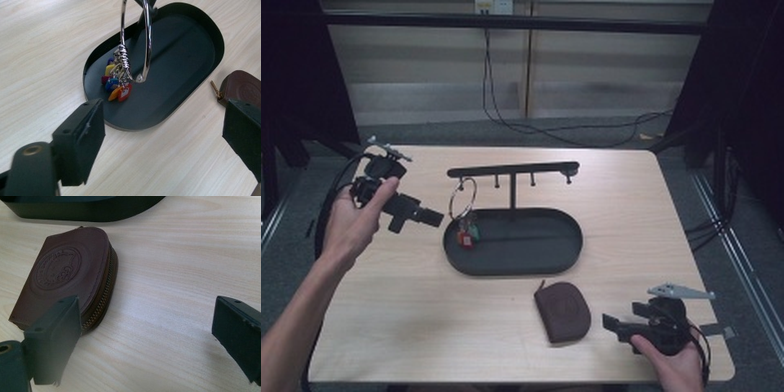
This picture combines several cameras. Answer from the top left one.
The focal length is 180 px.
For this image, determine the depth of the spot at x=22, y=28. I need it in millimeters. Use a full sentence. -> The spot at x=22, y=28 sits 292 millimeters from the camera.
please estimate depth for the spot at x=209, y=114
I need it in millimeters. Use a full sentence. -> From the viewpoint of this photo, the spot at x=209, y=114 is 314 millimeters away.
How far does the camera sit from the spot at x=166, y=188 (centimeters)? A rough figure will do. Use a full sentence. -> The spot at x=166, y=188 lies at roughly 26 centimeters from the camera.
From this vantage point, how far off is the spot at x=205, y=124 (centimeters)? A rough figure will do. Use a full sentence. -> The camera sees the spot at x=205, y=124 at a depth of 31 centimeters.
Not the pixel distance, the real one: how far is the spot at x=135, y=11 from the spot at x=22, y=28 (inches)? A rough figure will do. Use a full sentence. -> Measured in 3D, the distance from the spot at x=135, y=11 to the spot at x=22, y=28 is 8 inches.
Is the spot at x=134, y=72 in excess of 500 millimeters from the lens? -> No.
